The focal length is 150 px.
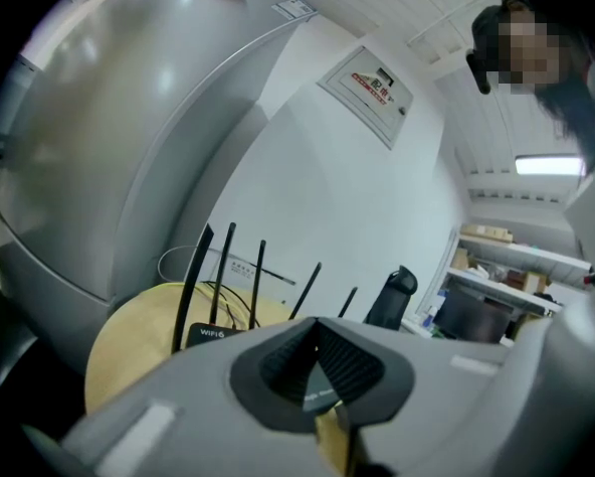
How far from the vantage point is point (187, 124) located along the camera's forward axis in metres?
0.217

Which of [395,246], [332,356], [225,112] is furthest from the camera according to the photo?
[395,246]

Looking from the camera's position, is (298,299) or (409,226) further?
(409,226)

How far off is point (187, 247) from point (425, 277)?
67.46 inches

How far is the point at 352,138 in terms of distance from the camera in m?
0.526

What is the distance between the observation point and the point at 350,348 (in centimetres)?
6.5

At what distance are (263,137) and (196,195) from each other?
0.371 metres

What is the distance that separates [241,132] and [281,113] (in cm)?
23.5

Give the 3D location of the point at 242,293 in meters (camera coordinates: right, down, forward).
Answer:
(-0.181, 0.179, 0.468)

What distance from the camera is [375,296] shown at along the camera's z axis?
2.268ft

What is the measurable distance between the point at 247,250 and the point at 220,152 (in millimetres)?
449

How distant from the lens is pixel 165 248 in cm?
54.7

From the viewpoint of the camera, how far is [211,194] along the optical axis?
58.9 centimetres

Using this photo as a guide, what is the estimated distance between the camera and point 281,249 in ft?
1.762

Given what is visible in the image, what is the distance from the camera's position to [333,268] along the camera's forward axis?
60.2 centimetres

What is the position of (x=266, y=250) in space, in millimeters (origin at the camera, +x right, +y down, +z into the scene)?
(-107, 40, 524)

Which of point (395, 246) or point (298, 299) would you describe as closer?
point (298, 299)

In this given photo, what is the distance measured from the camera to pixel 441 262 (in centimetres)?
114.9

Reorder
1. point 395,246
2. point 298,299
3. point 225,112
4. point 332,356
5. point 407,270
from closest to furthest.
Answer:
point 332,356 → point 225,112 → point 298,299 → point 395,246 → point 407,270

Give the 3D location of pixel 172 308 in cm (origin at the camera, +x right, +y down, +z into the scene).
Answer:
(-25.4, 13.9, 24.3)

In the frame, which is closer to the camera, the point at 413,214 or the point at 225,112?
the point at 225,112

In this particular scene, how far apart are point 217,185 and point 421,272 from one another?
1.588 meters

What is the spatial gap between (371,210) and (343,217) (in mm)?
145
